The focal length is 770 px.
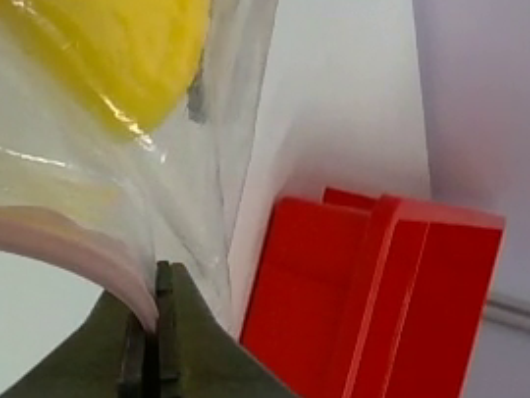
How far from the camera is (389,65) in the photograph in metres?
0.62

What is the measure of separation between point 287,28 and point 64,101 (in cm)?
29.4

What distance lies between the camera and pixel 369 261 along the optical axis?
1.431 ft

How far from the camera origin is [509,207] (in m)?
0.83

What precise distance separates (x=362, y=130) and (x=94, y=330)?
1.684 ft

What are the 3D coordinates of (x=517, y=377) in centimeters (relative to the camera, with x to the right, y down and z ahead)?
(29.4, 21.0, 94.9)

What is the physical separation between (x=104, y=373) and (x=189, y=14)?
0.348ft

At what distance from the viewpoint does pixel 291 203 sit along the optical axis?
47.4 cm

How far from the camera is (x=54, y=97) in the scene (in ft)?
0.55

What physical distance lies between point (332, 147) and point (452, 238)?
0.32m

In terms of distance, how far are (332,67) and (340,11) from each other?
38mm

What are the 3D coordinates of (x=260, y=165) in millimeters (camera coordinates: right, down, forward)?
(-4, -20, 455)

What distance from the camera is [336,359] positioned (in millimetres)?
442

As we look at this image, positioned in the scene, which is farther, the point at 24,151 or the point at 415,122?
the point at 415,122

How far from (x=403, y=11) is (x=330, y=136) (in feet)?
0.48

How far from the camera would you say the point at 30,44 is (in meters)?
0.16

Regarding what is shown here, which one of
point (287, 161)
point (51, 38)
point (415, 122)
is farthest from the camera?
point (415, 122)

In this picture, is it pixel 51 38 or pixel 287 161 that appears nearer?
pixel 51 38

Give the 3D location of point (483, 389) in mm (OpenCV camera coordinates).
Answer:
(256, 226, 950)

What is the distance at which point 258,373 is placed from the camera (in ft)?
0.30

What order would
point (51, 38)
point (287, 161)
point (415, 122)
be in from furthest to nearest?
point (415, 122), point (287, 161), point (51, 38)

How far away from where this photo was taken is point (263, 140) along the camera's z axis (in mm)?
452
